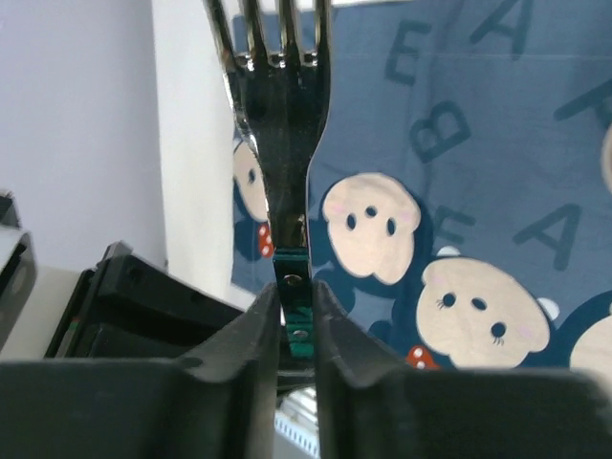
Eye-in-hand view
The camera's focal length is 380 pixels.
Q: Which one is more in the foreground, the spot at pixel (260,407) or the fork at (277,115)?
Options: the fork at (277,115) | the spot at pixel (260,407)
A: the spot at pixel (260,407)
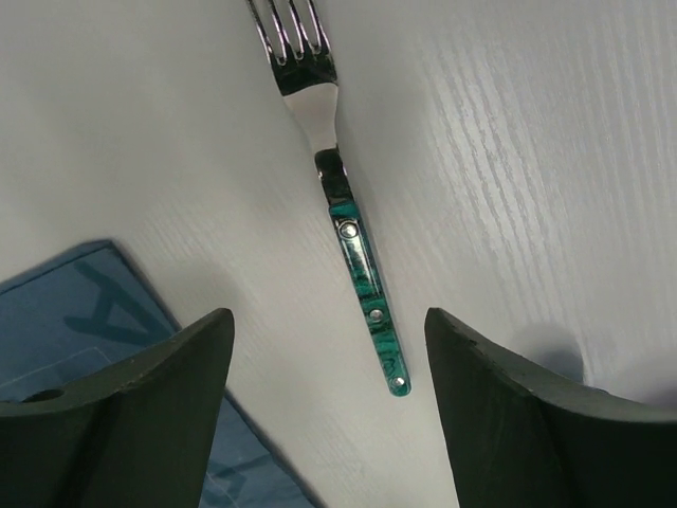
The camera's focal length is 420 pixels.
Q: Which one is more in the foreground, the fork at (349,242) or the spot at pixel (236,391)?
Options: the spot at pixel (236,391) | the fork at (349,242)
A: the fork at (349,242)
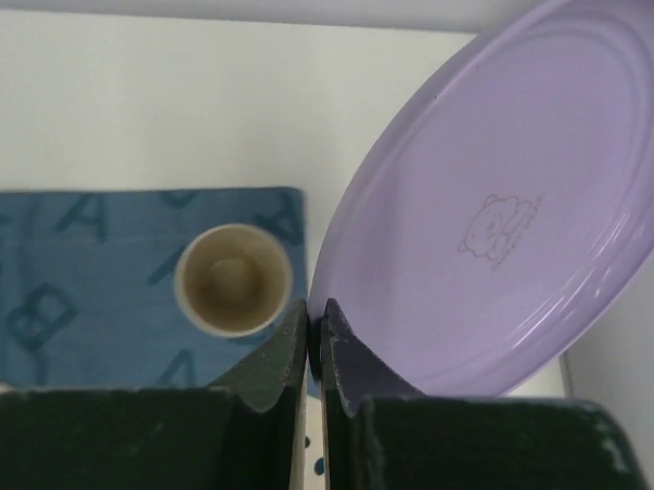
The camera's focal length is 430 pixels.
Q: Which one is more in the foreground, the spot at pixel (585,95) or the beige cup at (233,280)?
Options: the beige cup at (233,280) | the spot at pixel (585,95)
A: the spot at pixel (585,95)
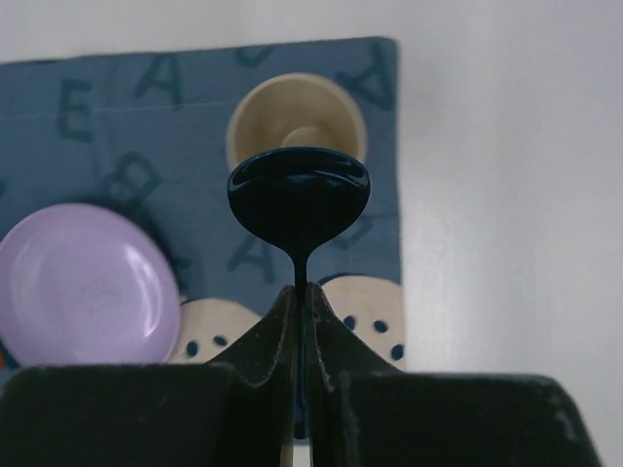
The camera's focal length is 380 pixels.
Q: Which one is more in the foreground, the spot at pixel (573,219) or the dark spoon at (300,196)?
Options: the spot at pixel (573,219) | the dark spoon at (300,196)
A: the dark spoon at (300,196)
